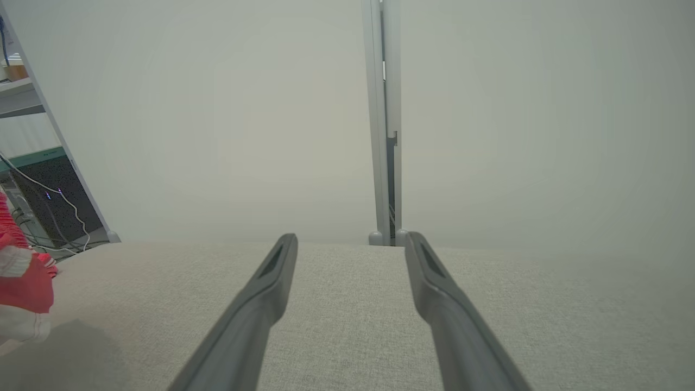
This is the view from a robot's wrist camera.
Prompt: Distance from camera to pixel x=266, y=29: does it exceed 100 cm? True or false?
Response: false

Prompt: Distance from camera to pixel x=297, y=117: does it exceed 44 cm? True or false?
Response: true

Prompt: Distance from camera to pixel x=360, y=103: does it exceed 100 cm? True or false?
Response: false

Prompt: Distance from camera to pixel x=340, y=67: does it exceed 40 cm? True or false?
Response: true

